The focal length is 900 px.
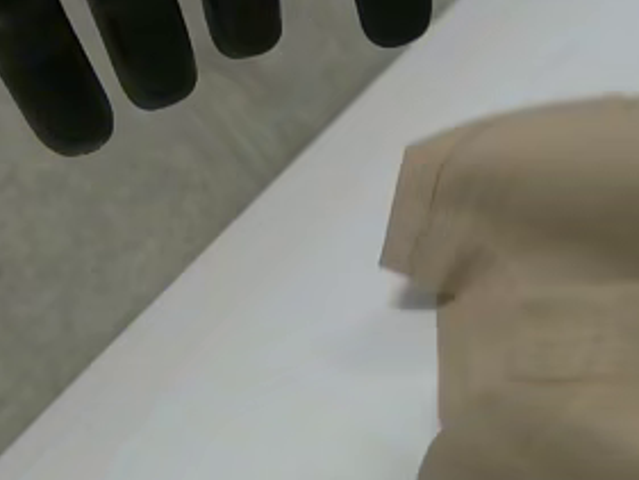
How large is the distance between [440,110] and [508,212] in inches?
10.07

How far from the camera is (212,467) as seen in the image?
0.454 metres

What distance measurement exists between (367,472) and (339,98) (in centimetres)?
46.6

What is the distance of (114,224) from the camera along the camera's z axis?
71.0 centimetres

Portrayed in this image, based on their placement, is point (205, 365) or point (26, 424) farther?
point (26, 424)

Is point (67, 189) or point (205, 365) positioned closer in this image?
point (205, 365)

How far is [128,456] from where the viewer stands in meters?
0.531

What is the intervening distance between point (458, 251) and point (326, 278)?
147 millimetres

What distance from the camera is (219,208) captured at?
2.439ft

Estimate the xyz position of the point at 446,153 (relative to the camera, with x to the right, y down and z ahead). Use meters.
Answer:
(0.058, -0.039, 0.407)

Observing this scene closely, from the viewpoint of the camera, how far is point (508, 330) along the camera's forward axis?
35.0 centimetres

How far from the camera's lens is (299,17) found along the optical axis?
0.754 meters

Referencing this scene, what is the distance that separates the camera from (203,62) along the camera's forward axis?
0.726 meters

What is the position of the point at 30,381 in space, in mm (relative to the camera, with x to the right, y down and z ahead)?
(-220, 109, 696)

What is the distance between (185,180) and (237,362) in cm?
24.2

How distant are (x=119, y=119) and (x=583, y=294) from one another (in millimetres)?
460

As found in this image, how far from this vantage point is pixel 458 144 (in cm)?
40.2

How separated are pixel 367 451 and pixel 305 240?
0.814 ft

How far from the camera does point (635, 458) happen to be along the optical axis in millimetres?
259

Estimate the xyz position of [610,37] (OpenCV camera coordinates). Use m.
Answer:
(0.173, -0.120, 0.524)
